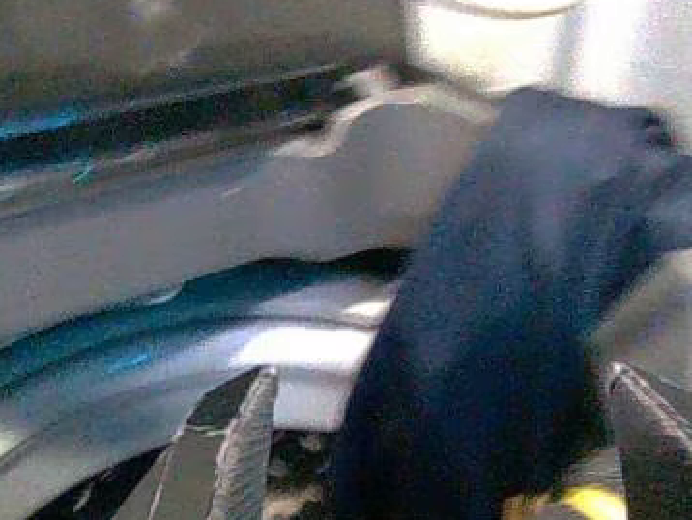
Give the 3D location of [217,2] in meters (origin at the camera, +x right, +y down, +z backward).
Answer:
(-0.066, -0.132, -0.406)

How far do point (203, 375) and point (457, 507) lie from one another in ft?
0.669

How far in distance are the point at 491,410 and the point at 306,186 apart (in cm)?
16.3

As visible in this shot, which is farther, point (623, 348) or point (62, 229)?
point (62, 229)

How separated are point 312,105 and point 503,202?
13.1 cm

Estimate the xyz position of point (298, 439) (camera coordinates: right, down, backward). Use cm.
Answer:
(-3.5, 13.3, -57.2)

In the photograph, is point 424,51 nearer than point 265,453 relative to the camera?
No

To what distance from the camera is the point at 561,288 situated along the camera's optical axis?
0.337 meters

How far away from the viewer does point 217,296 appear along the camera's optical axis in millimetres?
517

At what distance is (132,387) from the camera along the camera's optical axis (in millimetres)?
520

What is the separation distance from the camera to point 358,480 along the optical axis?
1.556ft

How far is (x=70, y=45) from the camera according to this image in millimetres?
382

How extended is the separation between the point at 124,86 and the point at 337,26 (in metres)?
0.121

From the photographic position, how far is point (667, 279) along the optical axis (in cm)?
30.8

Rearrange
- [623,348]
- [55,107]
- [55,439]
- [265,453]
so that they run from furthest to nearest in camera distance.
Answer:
[55,439], [55,107], [623,348], [265,453]

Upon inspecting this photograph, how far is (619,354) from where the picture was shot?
1.028ft

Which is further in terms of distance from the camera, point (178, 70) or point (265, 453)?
point (178, 70)

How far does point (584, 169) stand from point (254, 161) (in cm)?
17.9

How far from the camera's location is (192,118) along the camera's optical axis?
41.3cm

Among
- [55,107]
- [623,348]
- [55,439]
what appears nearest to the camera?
[623,348]

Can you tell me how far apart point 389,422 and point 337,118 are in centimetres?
16.9

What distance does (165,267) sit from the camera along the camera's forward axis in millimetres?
449

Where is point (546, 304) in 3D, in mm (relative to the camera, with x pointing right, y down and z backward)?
(88, 20, -343)
